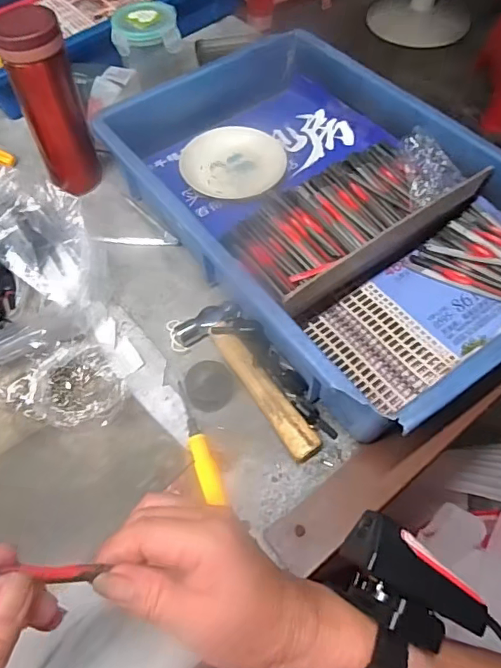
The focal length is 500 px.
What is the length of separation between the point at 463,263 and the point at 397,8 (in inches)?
77.21

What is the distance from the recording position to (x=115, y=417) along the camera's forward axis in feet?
1.36

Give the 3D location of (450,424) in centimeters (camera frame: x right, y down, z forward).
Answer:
(15.8, 7.0, 42.6)

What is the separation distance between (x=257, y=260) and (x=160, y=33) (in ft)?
0.99

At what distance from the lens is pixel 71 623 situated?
339mm

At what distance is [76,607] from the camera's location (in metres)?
0.34

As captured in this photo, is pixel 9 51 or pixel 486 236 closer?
pixel 9 51

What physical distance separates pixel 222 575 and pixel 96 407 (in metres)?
0.21

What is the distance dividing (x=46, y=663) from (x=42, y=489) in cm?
11.0

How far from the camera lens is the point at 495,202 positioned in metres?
0.50

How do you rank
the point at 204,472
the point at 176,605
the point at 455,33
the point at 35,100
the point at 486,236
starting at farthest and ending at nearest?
the point at 455,33
the point at 486,236
the point at 35,100
the point at 204,472
the point at 176,605

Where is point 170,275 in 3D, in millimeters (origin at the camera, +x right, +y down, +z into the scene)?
(-83, -61, 500)

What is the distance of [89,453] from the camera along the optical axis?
40.2 centimetres

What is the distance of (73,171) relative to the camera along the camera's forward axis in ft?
1.73

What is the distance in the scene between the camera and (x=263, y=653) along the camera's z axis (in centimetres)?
24.8

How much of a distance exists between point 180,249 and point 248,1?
5.769 feet

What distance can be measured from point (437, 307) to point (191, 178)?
0.965 ft

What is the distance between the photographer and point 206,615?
24.3cm

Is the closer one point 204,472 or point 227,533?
point 227,533

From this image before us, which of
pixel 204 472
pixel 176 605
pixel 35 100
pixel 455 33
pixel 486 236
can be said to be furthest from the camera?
pixel 455 33

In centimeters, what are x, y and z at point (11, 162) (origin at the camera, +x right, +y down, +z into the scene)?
(-28.8, -20.6, 55.8)

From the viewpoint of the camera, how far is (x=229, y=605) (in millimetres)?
246
